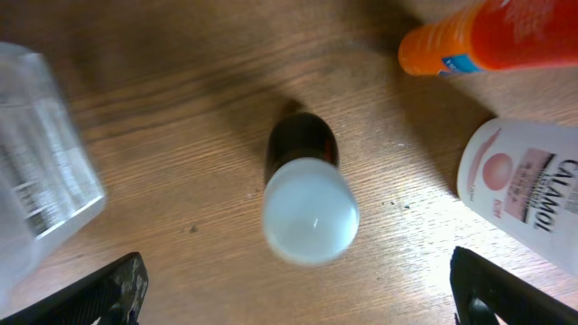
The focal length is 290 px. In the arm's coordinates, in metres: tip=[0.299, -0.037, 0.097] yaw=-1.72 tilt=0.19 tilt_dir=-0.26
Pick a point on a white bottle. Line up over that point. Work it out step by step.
White bottle: pixel (518, 165)
Going straight down, the gripper lands at: (283, 175)
Offset right in the image ≈ 0.120 m
Offset up in the image ≈ 0.019 m
Image right, in the arm's axes = (cos(yaw), sin(yaw)) = (cos(-1.72), sin(-1.72)) = (-0.149, -0.989)
Image up, in the arm's axes = (-sin(yaw), cos(yaw)) = (0.989, -0.149)
Move = offset right * image right + offset up * image up = 0.120 * (-0.149, -0.989) + 0.019 * (0.989, -0.149) = (0.001, -0.122) m
Target = tip + move = (0.299, -0.037) + (0.001, -0.122) = (0.300, -0.159) m
Length of the move = sqrt(0.001^2 + (-0.122)^2) = 0.122 m
Lined up before the move (within 0.02 m)? 0.122 >= 0.02, so no
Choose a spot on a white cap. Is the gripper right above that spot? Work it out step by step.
White cap: pixel (310, 219)
Going straight down, the gripper lands at: (283, 175)
Offset right in the image ≈ 0.007 m
Offset up in the image ≈ 0.020 m, ignoring height (the point only appears below the landing spot because of the viewpoint)
Image right, in the arm's axes = (cos(yaw), sin(yaw)) = (cos(-1.72), sin(-1.72)) = (-0.149, -0.989)
Image up, in the arm's axes = (-sin(yaw), cos(yaw)) = (0.989, -0.149)
Move = offset right * image right + offset up * image up = 0.007 * (-0.149, -0.989) + 0.020 * (0.989, -0.149) = (0.019, -0.010) m
Target = tip + move = (0.299, -0.037) + (0.019, -0.010) = (0.318, -0.047) m
Length of the move = sqrt(0.019^2 + (-0.010)^2) = 0.021 m
Lined up (within 0.02 m)? 0.021 >= 0.02, so no
